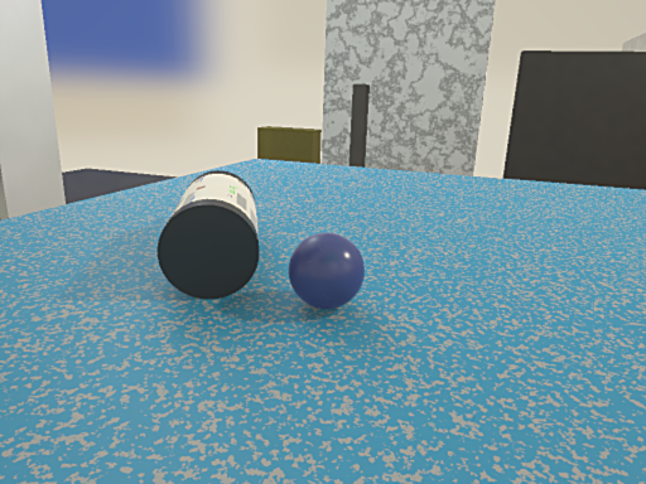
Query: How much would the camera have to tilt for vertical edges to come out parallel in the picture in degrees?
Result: 17
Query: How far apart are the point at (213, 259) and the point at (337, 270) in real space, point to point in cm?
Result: 7.3
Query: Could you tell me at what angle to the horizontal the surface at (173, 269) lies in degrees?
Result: 90
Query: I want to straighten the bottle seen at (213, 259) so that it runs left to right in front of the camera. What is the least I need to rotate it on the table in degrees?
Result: 81
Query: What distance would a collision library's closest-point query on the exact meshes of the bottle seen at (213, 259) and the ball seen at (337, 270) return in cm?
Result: 1.8
